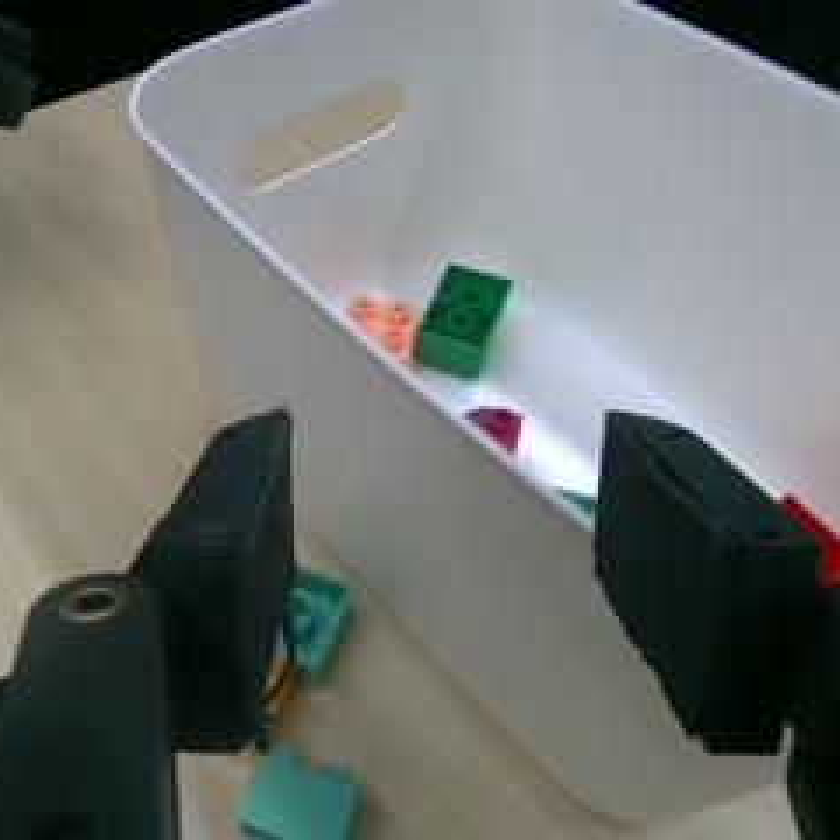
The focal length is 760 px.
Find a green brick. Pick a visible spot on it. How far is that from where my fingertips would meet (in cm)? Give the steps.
Where the fingertips would meet: at (440, 463), depth: about 11.2 cm
Green brick: at (463, 316), depth: about 34.1 cm
Ahead = object depth - fingertip depth = 34.1 - 11.2 = 22.9 cm
Right of the fingertips: about 2.9 cm
Down from the fingertips: about -5.2 cm
Distance = sqrt(ahead^2 + right^2 + down^2) = sqrt(22.9^2 + 2.9^2 + (-5.2)^2) = 23.7 cm
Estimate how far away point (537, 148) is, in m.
0.327
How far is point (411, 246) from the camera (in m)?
0.375
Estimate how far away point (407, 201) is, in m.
0.356
